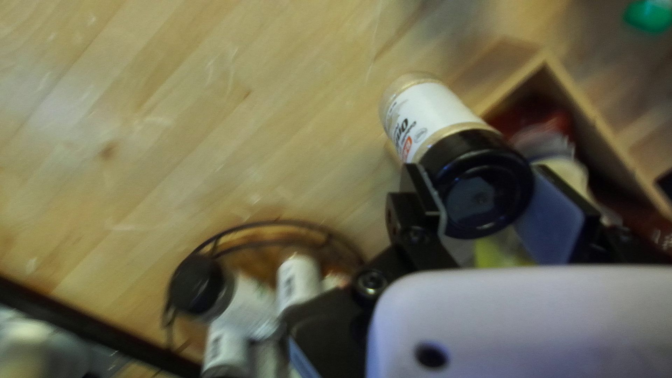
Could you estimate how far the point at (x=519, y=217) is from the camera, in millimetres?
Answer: Around 155 millimetres.
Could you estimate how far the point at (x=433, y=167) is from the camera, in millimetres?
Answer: Around 152 millimetres.
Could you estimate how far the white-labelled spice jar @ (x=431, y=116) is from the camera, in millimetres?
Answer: Around 175 millimetres.
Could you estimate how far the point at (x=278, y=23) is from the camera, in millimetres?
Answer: Around 303 millimetres.
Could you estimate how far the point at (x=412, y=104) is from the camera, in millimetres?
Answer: Around 192 millimetres.
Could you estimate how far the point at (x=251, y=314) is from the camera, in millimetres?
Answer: Around 341 millimetres.
